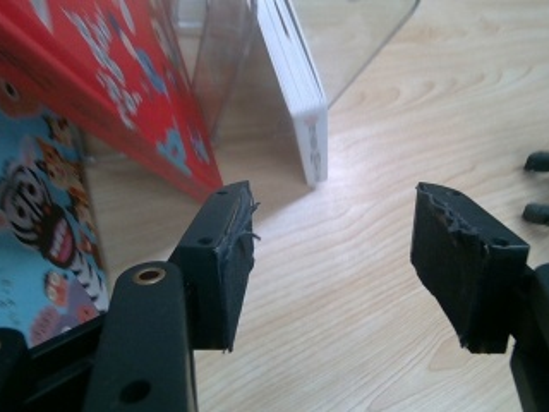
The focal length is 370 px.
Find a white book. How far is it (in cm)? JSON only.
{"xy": [297, 95], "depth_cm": 15.2}
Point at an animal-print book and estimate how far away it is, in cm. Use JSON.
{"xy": [0, 213], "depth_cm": 13.9}
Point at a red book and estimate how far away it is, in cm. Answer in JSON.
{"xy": [103, 84], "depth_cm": 12.2}
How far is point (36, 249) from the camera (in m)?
0.153
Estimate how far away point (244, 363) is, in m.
0.224
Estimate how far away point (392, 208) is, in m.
0.305
